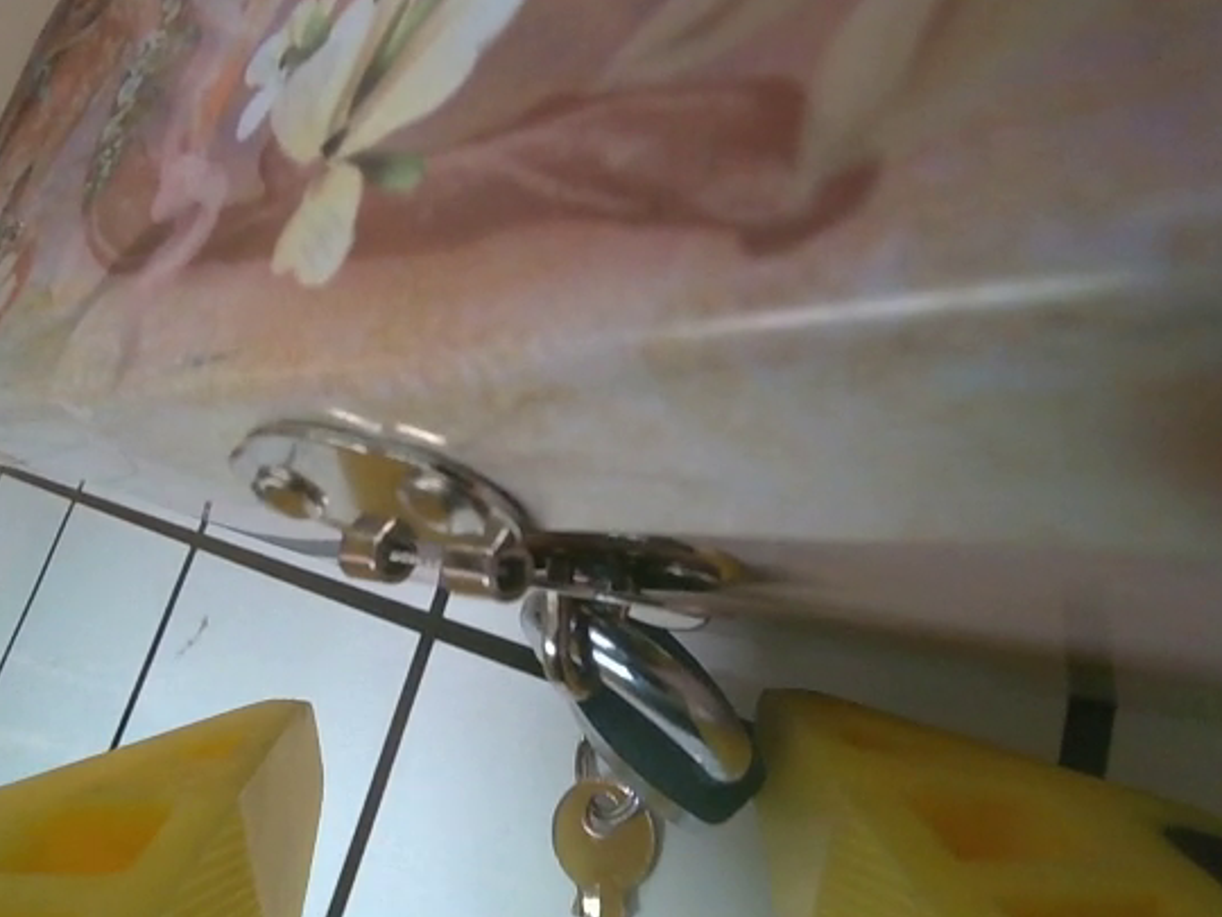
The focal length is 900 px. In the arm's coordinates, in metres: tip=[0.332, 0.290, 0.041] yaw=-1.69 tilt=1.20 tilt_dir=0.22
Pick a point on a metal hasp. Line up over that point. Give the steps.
Metal hasp: pixel (392, 503)
Where the gripper would land: (692, 784)
Offset right in the image ~ 0.025 m (as if seen from straight overhead; perspective puts the point's pixel left of the landing spot)
Offset up in the image ~ 0.002 m
Image right, in the arm's axes = (cos(yaw), sin(yaw)) = (cos(-1.69), sin(-1.69)) = (-0.119, -0.993)
Image up, in the arm's axes = (-sin(yaw), cos(yaw)) = (0.993, -0.119)
Move = offset right * image right + offset up * image up = 0.025 * (-0.119, -0.993) + 0.002 * (0.993, -0.119) = (-0.001, -0.025) m
New position = tip + move = (0.332, 0.290) + (-0.001, -0.025) = (0.331, 0.265) m
Distance to move = sqrt((-0.001)**2 + (-0.025)**2) = 0.025 m
Already lined up (within 0.02 m)? 0.025 >= 0.02, so no
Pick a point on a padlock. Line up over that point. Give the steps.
Padlock: pixel (661, 764)
Where the gripper would land: (692, 784)
Offset right in the image ~ 0.016 m (as if seen from straight overhead; perspective puts the point's pixel left of the landing spot)
Offset up in the image ~ -0.005 m (as if seen from straight overhead; perspective puts the point's pixel above the landing spot)
Image right, in the arm's axes = (cos(yaw), sin(yaw)) = (cos(-1.69), sin(-1.69)) = (-0.119, -0.993)
Image up, in the arm's axes = (-sin(yaw), cos(yaw)) = (0.993, -0.119)
Move = offset right * image right + offset up * image up = 0.016 * (-0.119, -0.993) + (-0.005) * (0.993, -0.119) = (-0.007, -0.015) m
New position = tip + move = (0.332, 0.290) + (-0.007, -0.015) = (0.325, 0.275) m
Distance to move = sqrt((-0.007)**2 + (-0.015)**2) = 0.017 m
Already lined up (within 0.02 m)? 0.017 < 0.02, so yes
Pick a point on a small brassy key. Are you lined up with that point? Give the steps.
Small brassy key: pixel (605, 859)
Where the gripper would land: (692, 784)
Offset right in the image ~ -0.015 m
Offset up in the image ~ -0.006 m
Image right, in the arm's axes = (cos(yaw), sin(yaw)) = (cos(-1.69), sin(-1.69)) = (-0.119, -0.993)
Image up, in the arm's axes = (-sin(yaw), cos(yaw)) = (0.993, -0.119)
Move = offset right * image right + offset up * image up = -0.015 * (-0.119, -0.993) + (-0.006) * (0.993, -0.119) = (-0.004, 0.016) m
New position = tip + move = (0.332, 0.290) + (-0.004, 0.016) = (0.328, 0.306) m
Distance to move = sqrt((-0.004)**2 + 0.016**2) = 0.016 m
Lined up (within 0.02 m)? 0.016 < 0.02, so yes
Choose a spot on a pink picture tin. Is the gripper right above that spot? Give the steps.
Pink picture tin: pixel (698, 150)
Where the gripper would land: (692, 784)
Offset right in the image ~ 0.054 m
Offset up in the image ~ 0.001 m
Image right, in the arm's axes = (cos(yaw), sin(yaw)) = (cos(-1.69), sin(-1.69)) = (-0.119, -0.993)
Image up, in the arm's axes = (-sin(yaw), cos(yaw)) = (0.993, -0.119)
Move = offset right * image right + offset up * image up = 0.054 * (-0.119, -0.993) + 0.001 * (0.993, -0.119) = (-0.005, -0.054) m
New position = tip + move = (0.332, 0.290) + (-0.005, -0.054) = (0.327, 0.236) m
Distance to move = sqrt((-0.005)**2 + (-0.054)**2) = 0.054 m
Lined up (within 0.02 m)? 0.054 >= 0.02, so no
